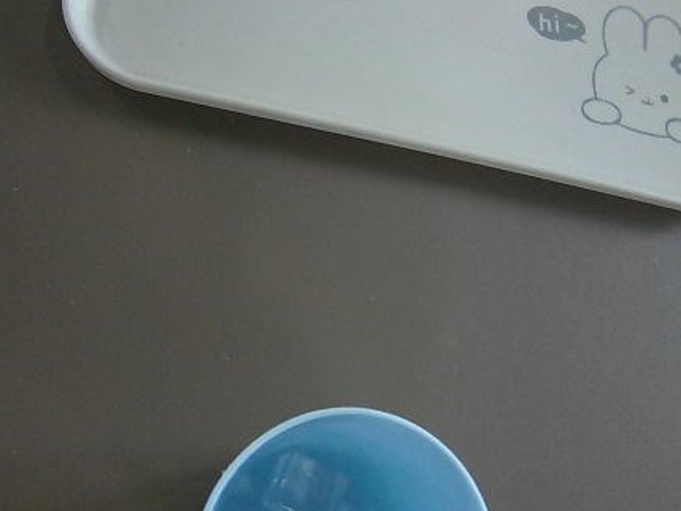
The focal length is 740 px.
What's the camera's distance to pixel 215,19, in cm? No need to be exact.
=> 30 cm
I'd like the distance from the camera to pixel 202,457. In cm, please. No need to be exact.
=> 26 cm
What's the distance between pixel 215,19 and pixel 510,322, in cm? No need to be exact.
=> 17 cm
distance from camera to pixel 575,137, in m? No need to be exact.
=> 0.32 m
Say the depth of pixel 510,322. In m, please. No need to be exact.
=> 0.30 m
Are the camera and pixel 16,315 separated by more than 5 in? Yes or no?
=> yes
